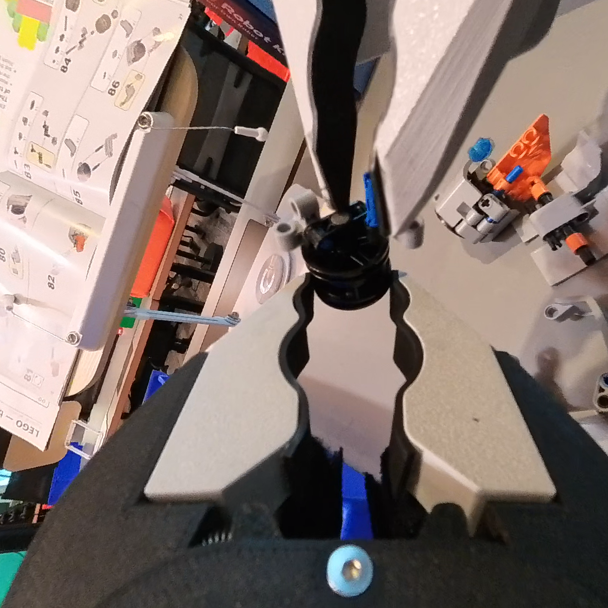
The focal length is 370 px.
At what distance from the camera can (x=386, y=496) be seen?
0.222m

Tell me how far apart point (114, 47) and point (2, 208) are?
16.8 cm

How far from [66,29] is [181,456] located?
0.414 metres

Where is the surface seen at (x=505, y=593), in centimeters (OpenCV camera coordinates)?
(2.6, 3.7, 4.3)

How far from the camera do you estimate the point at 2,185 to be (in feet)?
1.203

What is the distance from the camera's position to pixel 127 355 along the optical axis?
1.873 metres

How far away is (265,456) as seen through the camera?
6.8 centimetres

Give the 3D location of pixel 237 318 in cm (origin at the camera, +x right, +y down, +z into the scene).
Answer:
(-7.9, 2.0, 48.5)

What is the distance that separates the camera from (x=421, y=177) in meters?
0.087

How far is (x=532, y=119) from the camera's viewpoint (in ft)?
0.689

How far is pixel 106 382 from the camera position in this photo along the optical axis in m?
2.213

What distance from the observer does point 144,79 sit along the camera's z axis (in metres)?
0.316

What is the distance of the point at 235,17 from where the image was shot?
349 mm

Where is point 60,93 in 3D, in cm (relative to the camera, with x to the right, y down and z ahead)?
(-19.8, -17.4, 34.6)
